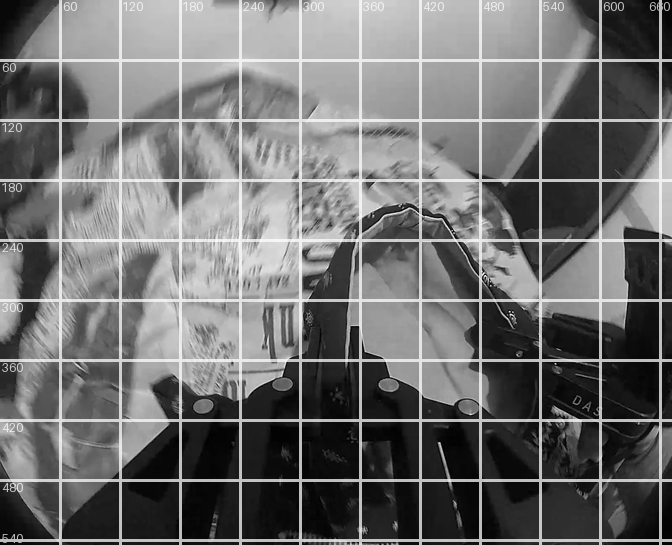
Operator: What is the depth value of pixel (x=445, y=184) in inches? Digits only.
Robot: 17.0
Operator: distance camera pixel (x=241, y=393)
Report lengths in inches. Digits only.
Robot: 8.4
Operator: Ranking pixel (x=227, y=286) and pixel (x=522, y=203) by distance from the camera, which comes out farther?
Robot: pixel (x=522, y=203)
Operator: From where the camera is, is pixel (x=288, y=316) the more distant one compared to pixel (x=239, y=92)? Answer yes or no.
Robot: No.
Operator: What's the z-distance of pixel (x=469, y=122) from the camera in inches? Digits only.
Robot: 53.6
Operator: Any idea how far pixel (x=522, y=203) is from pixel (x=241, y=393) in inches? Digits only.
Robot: 89.5
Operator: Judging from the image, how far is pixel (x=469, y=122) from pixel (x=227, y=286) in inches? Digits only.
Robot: 71.2
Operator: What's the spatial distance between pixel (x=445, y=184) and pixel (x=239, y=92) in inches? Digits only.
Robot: 17.8
